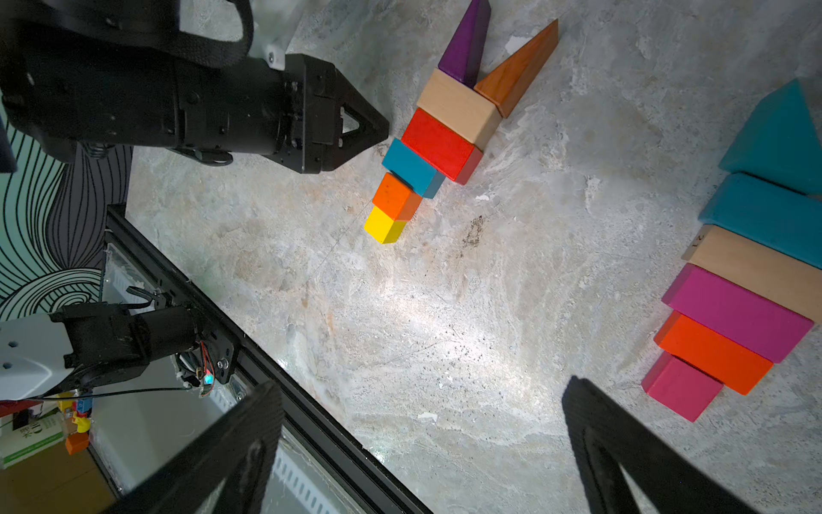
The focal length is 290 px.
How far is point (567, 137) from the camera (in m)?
0.22
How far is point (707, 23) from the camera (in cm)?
18.3
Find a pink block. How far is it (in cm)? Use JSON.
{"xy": [757, 324], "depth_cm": 17.1}
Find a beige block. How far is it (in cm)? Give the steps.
Position in the image: (452, 102)
Endpoints: (426, 85), (494, 132)
Size in the image = √((494 - 426)² + (132 - 85)²) = 83 px
Actual size ≈ 6.4 cm
Distance = focal length × actual size / size in the image = 290 × 6.4 / 83 = 22.4 cm
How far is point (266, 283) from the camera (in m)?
0.36
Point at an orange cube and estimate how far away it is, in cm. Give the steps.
Position in the image: (398, 200)
Endpoints: (379, 186), (413, 213)
Size in the image = √((413 - 379)² + (213 - 186)²) = 43 px
Actual size ≈ 3.8 cm
Distance = focal length × actual size / size in the image = 290 × 3.8 / 43 = 25.6 cm
